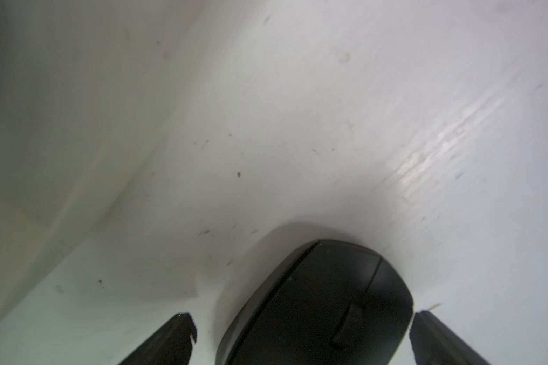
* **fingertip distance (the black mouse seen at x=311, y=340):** 0.7 cm
